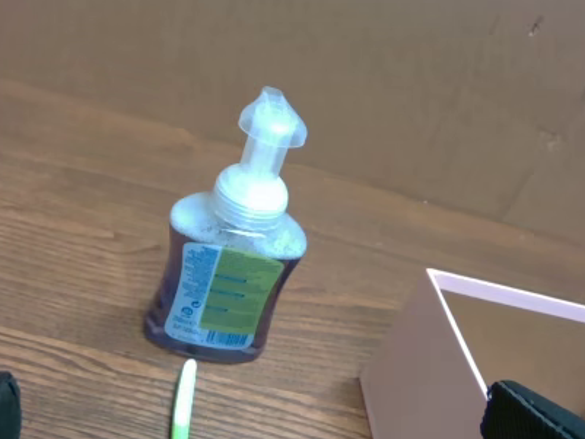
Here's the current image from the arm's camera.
If I'm looking through this camera, how far away is the surface at (406, 289) (centimeters)? Digits only.
45.7
Which is more close to camera, the surface at (441, 6) or the surface at (403, 201)?
surface at (441, 6)
What's the 3D distance the surface at (406, 289) to the surface at (282, 123) (centimeters)? Digits only.
27.1
